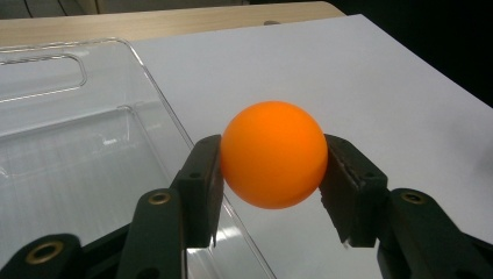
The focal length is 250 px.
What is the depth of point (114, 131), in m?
0.236
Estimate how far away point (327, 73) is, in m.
0.395
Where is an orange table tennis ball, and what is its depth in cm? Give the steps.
Location: (274, 154)
Endpoints: (273, 101), (273, 208)
Span in the image = 208 - 101 = 107 px
Actual span ≈ 3.3 cm
Depth = focal length × actual span / span in the image = 250 × 3.3 / 107 = 7.7 cm
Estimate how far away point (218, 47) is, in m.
0.360
